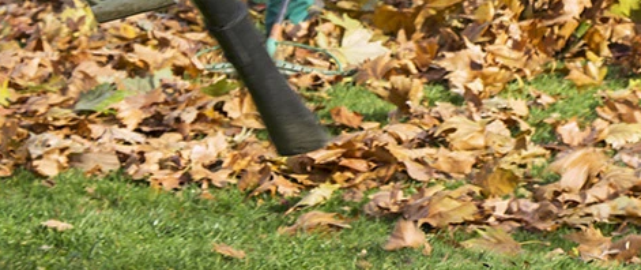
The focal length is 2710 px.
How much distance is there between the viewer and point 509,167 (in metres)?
10.1

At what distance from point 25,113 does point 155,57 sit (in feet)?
4.81

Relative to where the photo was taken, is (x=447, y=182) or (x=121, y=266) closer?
(x=121, y=266)

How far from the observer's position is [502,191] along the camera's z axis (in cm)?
955

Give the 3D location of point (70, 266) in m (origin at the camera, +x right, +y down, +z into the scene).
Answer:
(-0.69, 0.36, 7.47)

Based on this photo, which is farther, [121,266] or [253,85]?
[121,266]

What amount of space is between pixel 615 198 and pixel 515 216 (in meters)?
0.41

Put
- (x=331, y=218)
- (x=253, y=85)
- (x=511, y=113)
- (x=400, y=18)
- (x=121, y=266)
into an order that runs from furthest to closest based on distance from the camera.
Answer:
(x=400, y=18)
(x=511, y=113)
(x=331, y=218)
(x=121, y=266)
(x=253, y=85)

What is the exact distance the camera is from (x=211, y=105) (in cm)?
1157

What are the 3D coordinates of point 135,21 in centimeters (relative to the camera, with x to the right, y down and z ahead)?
(-101, -62, 1479)

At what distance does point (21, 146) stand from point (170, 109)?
106 cm

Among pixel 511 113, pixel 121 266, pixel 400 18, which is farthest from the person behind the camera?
pixel 400 18

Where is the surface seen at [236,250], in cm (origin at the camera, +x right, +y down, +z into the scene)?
(-25, 34, 801)

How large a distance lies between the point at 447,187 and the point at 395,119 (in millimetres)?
1690

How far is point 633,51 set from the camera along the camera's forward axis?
12772 millimetres

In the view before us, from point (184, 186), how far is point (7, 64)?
3202 millimetres

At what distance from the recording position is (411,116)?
37.8 ft

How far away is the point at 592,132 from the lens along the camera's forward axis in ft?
35.5

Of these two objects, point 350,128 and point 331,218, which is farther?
point 350,128

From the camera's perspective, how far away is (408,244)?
844 cm

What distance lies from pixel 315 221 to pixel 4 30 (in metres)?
5.98

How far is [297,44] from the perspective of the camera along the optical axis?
12.9m

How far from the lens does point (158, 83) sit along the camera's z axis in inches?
492
